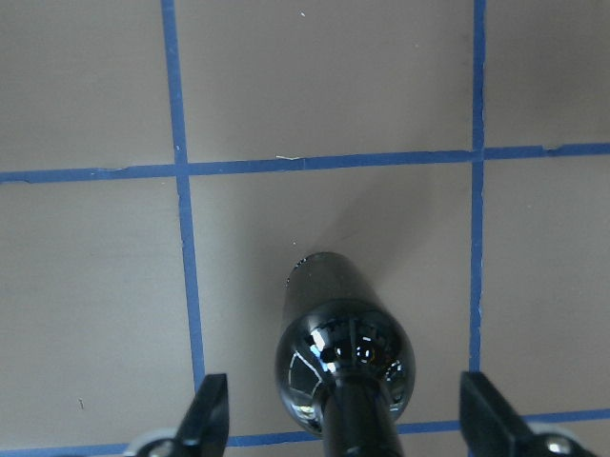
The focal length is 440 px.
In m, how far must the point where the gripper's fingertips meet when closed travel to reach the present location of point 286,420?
0.283

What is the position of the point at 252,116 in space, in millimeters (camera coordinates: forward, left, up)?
(374, 48, 94)

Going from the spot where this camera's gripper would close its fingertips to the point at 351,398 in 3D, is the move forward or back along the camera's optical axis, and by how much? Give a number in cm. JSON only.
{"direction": "forward", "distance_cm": 4.9}

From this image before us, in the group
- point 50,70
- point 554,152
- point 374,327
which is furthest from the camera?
point 554,152

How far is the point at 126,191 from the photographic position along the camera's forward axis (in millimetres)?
378

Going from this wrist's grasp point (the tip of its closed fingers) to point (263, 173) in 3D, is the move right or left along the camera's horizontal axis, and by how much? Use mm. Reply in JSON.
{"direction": "left", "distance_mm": 51}

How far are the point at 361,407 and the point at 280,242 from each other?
205 mm

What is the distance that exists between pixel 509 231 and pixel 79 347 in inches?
15.76

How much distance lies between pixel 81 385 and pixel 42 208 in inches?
6.44

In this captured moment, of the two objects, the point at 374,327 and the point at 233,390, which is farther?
the point at 233,390

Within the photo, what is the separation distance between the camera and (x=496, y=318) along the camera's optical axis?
16.06 inches

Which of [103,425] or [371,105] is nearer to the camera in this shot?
[371,105]

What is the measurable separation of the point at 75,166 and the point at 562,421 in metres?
0.507

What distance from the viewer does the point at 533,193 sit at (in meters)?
0.393

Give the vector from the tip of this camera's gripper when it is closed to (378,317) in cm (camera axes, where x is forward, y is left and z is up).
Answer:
(8.6, -2.7, 0.8)

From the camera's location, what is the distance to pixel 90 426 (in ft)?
1.332

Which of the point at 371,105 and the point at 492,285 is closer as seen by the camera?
the point at 371,105

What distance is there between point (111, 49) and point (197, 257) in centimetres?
18.7

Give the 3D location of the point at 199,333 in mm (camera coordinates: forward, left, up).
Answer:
(398, 99, -96)

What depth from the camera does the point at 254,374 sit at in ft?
1.331

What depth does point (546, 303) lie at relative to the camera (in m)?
0.408

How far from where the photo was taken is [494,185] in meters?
0.391

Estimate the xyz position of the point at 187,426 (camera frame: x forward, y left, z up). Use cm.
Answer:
(11.7, 3.2, -5.3)

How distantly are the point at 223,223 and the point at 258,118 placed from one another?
9.5 cm

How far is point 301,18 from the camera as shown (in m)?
0.365

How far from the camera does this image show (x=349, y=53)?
370 mm

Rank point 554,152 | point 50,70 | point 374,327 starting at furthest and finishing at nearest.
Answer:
1. point 554,152
2. point 50,70
3. point 374,327
